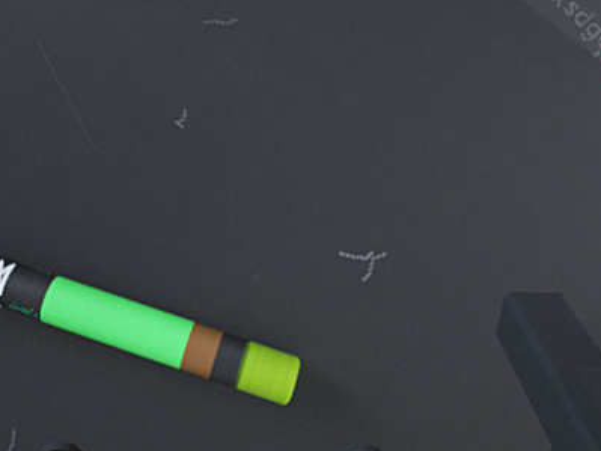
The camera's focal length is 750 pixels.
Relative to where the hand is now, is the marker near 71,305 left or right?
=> left
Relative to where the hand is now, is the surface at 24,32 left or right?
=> left
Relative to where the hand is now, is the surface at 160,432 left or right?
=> left
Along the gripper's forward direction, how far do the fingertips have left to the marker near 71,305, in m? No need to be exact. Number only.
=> 0.05
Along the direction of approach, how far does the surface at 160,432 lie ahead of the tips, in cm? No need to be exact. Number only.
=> 5
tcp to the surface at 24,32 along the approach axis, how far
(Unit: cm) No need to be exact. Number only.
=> 8
